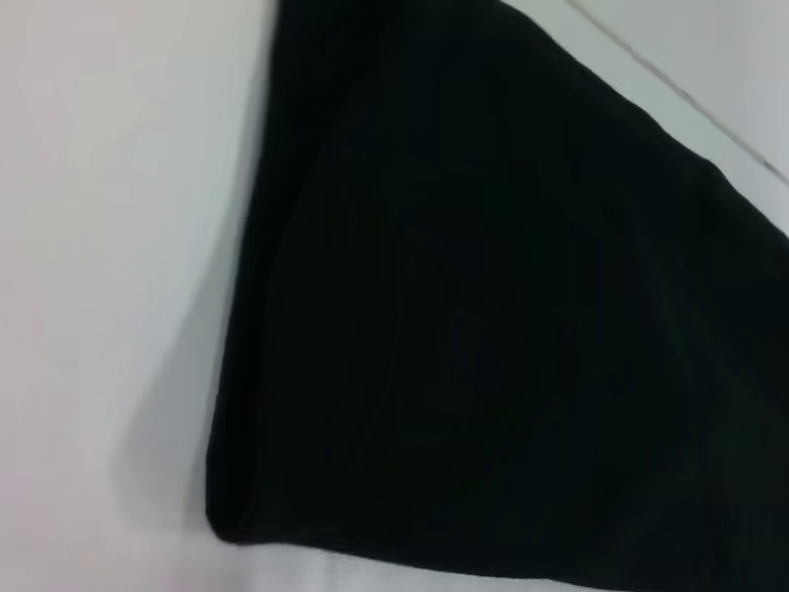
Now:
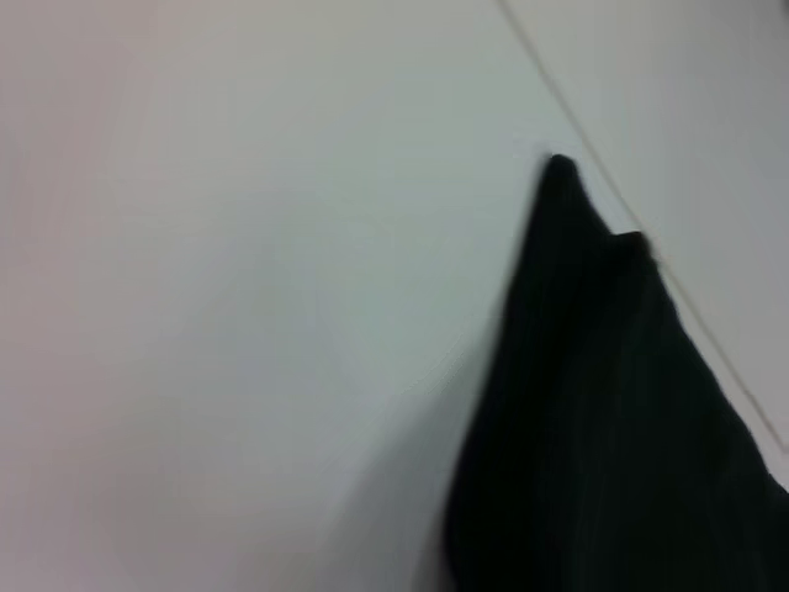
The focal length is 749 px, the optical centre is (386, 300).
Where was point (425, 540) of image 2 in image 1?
[211, 335]
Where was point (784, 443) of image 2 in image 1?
[701, 108]
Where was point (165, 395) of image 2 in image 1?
out of view
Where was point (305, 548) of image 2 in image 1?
[49, 383]
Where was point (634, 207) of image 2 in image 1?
out of view
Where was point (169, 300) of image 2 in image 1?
out of view
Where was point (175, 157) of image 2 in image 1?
out of view
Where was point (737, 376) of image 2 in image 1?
[627, 53]
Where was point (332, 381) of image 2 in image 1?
[37, 214]
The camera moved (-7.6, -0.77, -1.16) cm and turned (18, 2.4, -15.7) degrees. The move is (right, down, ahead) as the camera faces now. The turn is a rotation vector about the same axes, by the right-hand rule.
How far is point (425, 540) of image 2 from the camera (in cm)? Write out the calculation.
Same point in image 1: (211, 335)
Lens distortion: small
Without the rotation = (211, 335) rotated by (-18, -2.4, 15.7) degrees = (130, 523)
Parallax in x = 130 - 425 = -295 px
Pixels from centre = 130 - 386 = -256 px
Depth = (focal length * move right - pixels from centre * move ahead) / parallax = (749 * (-7.6) - (-256) * (-1.16)) / (-295) = (-5692.4 - 296.96) / (-295) = -5989.36 / (-295) = 20.3 cm
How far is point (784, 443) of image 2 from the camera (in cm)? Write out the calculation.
Same point in image 1: (701, 108)
Lens distortion: small
Without the rotation = (701, 108) rotated by (-18, -2.4, 15.7) degrees = (668, 431)
Parallax in x = 668 - 784 = -116 px
Pixels from centre = 668 - 386 = 282 px
Depth = (focal length * move right - pixels from centre * move ahead) / parallax = (749 * (-7.6) - 282 * (-1.16)) / (-116) = (-5692.4 - (-327.12)) / (-116) = -5365.28 / (-116) = 46.3 cm
